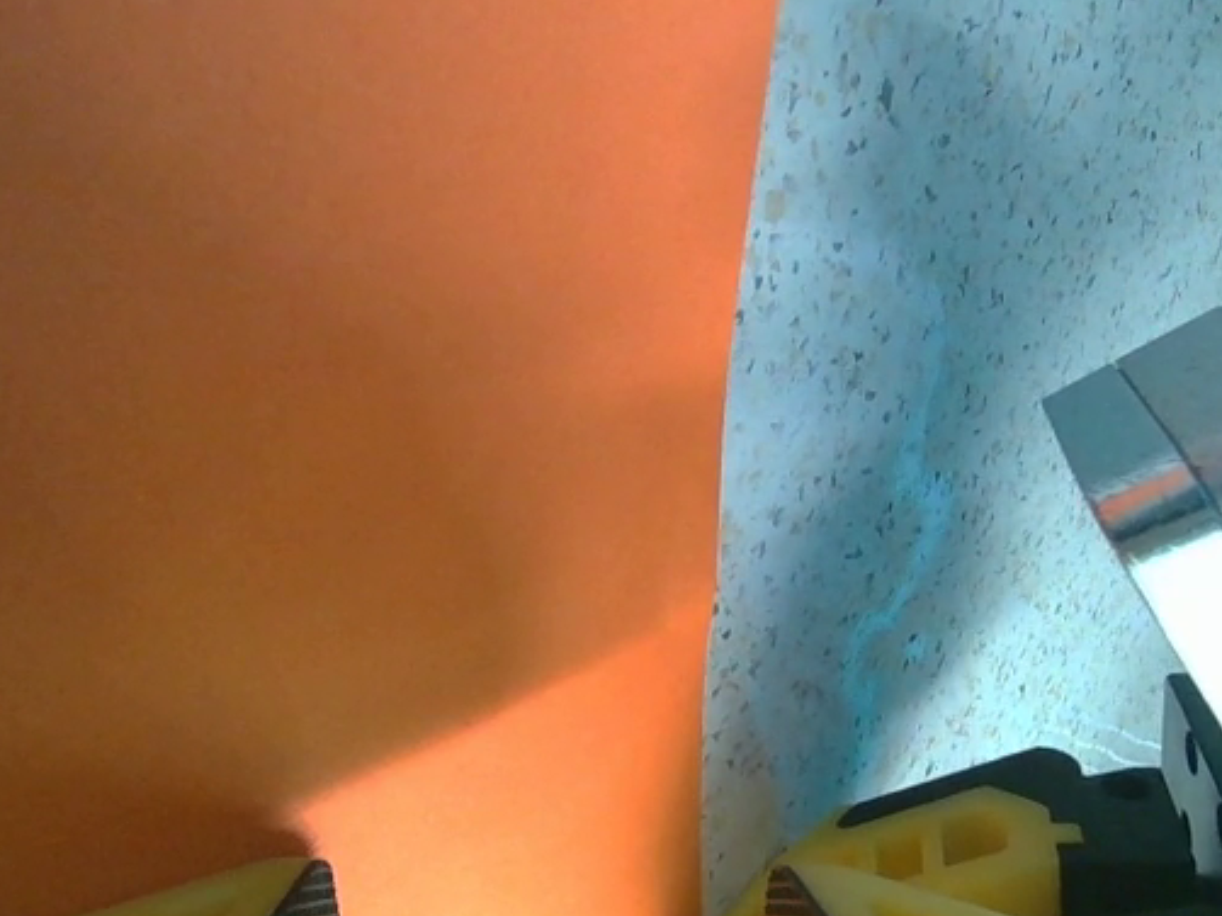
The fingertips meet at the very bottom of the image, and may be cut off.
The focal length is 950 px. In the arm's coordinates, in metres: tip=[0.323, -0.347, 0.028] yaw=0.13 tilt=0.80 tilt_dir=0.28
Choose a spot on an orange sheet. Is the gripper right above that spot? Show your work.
Orange sheet: pixel (241, 351)
Where the gripper would land: (440, 828)
Gap right in the picture ≈ -0.017 m
Gap up in the picture ≈ 0.055 m
Picture right, in the arm's axes = (cos(yaw), sin(yaw)) = (cos(0.13), sin(0.13)) = (0.992, 0.130)
Picture up, in the arm's axes = (-sin(yaw), cos(yaw)) = (-0.130, 0.992)
Move = gap right × picture right + gap up × picture up = -0.017 × (0.992, 0.130) + 0.055 × (-0.130, 0.992) = (-0.024, 0.052) m
Goal = tip + move = (0.323, -0.347) + (-0.024, 0.052) = (0.299, -0.295) m
Length of the move = √((-0.024)² + 0.052²) = 0.057 m
Lined up (within 0.02 m)? 0.057 ≥ 0.02, so no
